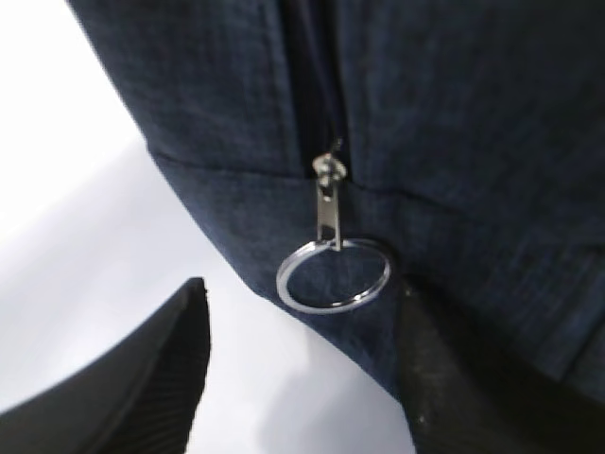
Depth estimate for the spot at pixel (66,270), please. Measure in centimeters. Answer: 22.1 cm
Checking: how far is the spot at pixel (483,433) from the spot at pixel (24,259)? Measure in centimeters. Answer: 23.2 cm
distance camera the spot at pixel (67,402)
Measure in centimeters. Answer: 6.8 cm
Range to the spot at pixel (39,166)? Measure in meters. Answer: 0.274 m
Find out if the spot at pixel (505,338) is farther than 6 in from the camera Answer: no
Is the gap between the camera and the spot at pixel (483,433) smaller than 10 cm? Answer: yes
